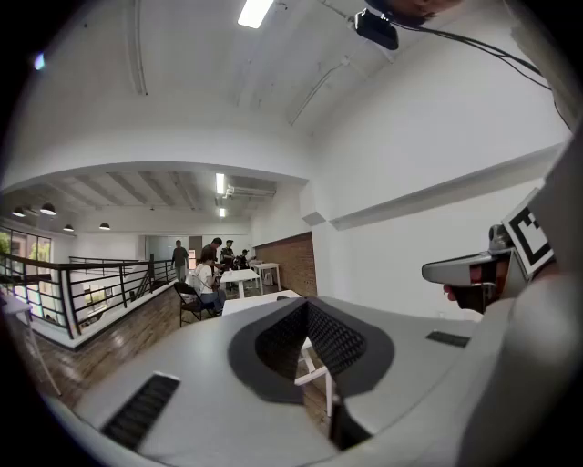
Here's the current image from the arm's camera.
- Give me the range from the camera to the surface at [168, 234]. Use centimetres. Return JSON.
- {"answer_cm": 393.5}
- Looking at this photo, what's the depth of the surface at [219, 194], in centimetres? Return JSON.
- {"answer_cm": 323.2}
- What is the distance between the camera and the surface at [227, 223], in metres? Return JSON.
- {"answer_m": 5.074}
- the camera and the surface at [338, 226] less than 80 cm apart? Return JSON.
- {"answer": false}
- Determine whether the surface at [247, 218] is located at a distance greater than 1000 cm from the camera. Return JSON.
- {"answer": false}
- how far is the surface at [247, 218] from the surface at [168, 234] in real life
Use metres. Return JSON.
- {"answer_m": 3.092}
